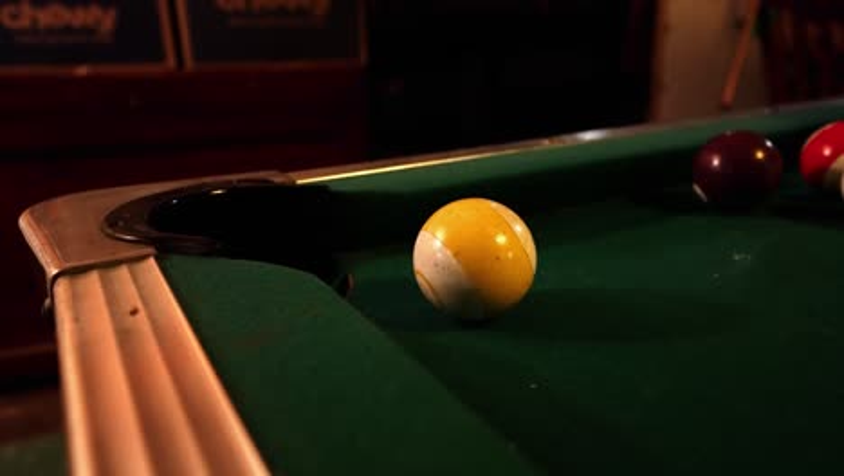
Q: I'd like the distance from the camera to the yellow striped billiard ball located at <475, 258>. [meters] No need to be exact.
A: 0.45m.
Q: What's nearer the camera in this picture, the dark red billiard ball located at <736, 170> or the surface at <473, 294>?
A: The surface at <473, 294>.
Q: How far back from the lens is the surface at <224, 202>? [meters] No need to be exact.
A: 0.53m.
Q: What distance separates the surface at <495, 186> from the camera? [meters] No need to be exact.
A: 0.59m.
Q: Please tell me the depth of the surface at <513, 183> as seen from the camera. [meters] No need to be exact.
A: 0.59m.
